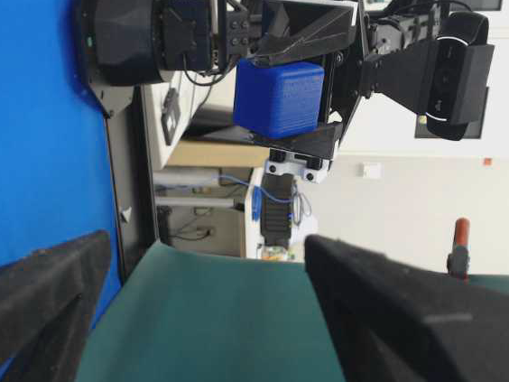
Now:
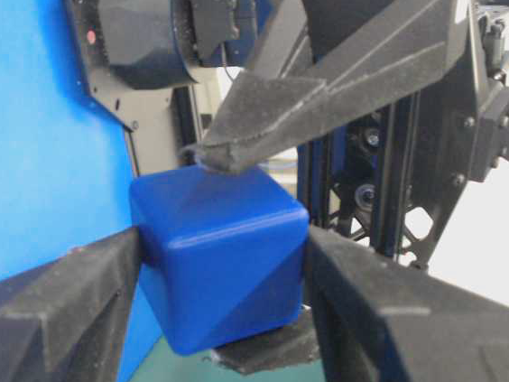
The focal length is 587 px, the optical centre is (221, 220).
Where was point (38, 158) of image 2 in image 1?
[53, 126]
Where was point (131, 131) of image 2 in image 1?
[108, 117]
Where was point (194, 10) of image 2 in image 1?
[165, 27]
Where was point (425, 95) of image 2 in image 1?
[343, 50]
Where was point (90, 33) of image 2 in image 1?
[89, 39]
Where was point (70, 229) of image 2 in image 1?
[69, 186]
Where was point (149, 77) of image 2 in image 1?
[128, 75]
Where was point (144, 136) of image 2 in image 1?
[113, 126]
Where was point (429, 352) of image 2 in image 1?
on the gripper
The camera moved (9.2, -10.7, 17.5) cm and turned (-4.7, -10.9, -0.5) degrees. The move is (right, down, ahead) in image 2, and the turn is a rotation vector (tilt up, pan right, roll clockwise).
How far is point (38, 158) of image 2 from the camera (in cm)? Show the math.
Same point in image 1: (53, 126)
Lens distortion: small
Without the rotation = (53, 126) rotated by (4.7, 10.9, 0.5) degrees = (168, 79)
Shift in x = 168 - 38 = 130 px
Pixels from centre = 168 - 221 = -53 px
Depth = (focal length * move right - pixels from centre * move ahead) / shift = (587 * 9.2 - (-53) * 17.5) / 130 = (5400.4 - (-927.5)) / 130 = 6327.9 / 130 = 48.7 cm
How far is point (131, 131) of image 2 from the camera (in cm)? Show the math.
Same point in image 1: (108, 117)
Lens distortion: small
Without the rotation = (108, 117) rotated by (4.7, 10.9, 0.5) degrees = (221, 68)
Shift in x = 221 - 131 = 90 px
Pixels from centre = 221 - 221 = 0 px
Depth = (focal length * move right - pixels from centre * move ahead) / shift = (587 * 9.2 - 0 * 17.5) / 90 = (5400.4 - 0) / 90 = 5400.4 / 90 = 60.0 cm
